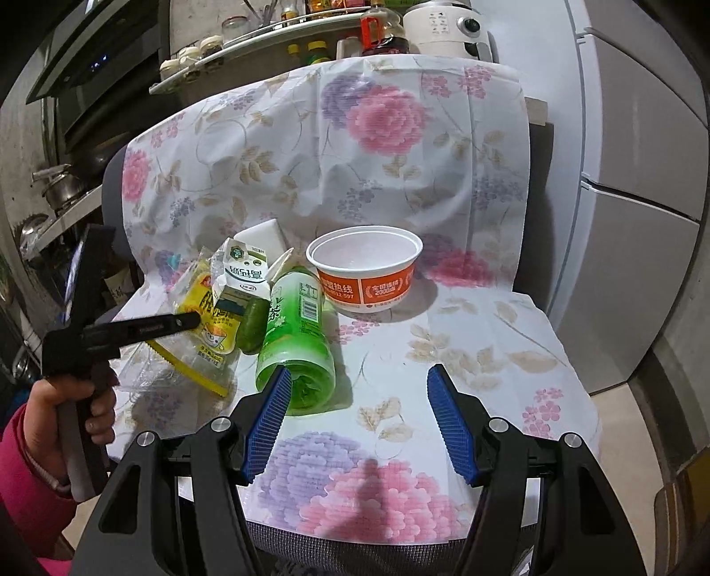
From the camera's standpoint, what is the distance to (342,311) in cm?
35.5

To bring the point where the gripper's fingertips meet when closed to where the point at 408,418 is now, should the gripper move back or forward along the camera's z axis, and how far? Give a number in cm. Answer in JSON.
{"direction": "forward", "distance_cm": 8.4}

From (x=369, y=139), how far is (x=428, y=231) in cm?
15.6

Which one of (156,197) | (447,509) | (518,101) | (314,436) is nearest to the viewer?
(447,509)

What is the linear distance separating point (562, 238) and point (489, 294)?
24.1 centimetres

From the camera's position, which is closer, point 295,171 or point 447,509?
point 447,509

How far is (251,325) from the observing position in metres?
0.29

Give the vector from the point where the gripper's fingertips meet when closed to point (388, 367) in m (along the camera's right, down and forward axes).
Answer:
(0.030, 0.028, 0.136)

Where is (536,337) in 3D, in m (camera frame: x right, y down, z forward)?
(0.199, 0.039, 0.256)

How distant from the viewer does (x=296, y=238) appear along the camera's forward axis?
16.25 inches

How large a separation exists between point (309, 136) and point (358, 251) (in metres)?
0.19

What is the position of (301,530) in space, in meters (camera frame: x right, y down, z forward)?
(-0.039, 0.159, 0.139)

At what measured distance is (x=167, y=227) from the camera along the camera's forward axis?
0.40 m

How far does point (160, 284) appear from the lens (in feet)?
1.58

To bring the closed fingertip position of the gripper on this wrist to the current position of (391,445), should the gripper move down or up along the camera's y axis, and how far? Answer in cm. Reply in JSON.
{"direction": "down", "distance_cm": 7.6}

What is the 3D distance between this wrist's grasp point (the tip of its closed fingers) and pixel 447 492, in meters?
0.12

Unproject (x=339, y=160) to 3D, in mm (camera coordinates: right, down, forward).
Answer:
(-24, -198, 344)

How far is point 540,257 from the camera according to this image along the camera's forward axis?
48.3 cm

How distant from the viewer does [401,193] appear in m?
0.35

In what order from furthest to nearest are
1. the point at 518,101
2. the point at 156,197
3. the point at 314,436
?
the point at 156,197
the point at 518,101
the point at 314,436

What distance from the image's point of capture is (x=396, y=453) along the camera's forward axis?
0.19 meters

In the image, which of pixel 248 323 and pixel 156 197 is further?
pixel 156 197

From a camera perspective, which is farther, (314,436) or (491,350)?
(491,350)

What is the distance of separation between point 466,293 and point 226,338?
309 millimetres

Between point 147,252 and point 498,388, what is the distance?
63.4cm

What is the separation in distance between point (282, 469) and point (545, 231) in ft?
1.95

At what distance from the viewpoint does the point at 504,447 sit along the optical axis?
61 mm
